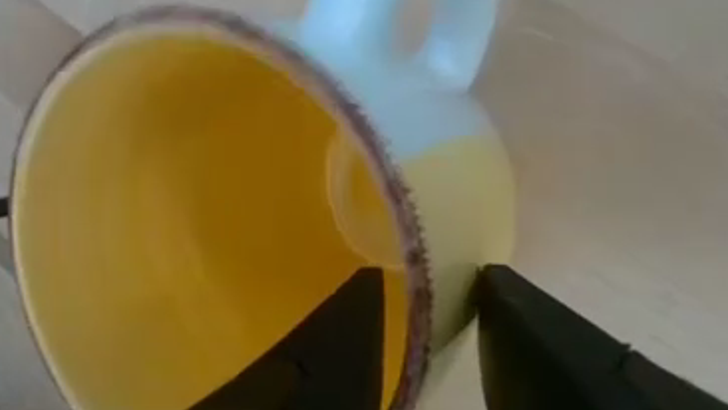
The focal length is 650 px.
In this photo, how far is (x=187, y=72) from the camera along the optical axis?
120mm

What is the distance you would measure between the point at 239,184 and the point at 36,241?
44 mm

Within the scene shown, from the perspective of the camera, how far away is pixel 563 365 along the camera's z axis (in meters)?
0.07

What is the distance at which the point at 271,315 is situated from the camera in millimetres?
148

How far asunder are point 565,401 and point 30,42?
0.27 m

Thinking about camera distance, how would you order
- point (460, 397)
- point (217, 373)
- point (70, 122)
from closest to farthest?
point (70, 122), point (217, 373), point (460, 397)

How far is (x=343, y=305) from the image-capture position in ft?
0.28

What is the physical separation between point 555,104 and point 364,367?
124 mm

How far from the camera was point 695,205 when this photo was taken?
163 mm

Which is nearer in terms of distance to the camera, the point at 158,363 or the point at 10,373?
the point at 158,363

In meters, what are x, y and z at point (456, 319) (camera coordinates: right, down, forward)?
(0.014, 0.017, 0.098)

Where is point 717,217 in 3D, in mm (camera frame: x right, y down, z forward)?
(89, 3, 161)

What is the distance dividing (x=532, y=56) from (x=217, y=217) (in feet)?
0.31

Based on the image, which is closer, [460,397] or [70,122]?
[70,122]

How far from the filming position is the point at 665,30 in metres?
0.16

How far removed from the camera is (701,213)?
0.16 metres

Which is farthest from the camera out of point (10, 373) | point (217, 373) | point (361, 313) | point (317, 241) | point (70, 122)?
point (10, 373)

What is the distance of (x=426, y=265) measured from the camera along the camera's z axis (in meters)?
0.09

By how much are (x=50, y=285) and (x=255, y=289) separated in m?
0.04

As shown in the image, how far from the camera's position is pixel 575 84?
171 mm

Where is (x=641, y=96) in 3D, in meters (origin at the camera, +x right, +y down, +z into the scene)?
(0.072, -0.028, 0.164)

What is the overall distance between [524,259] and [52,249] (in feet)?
0.41

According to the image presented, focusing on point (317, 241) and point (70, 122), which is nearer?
point (70, 122)
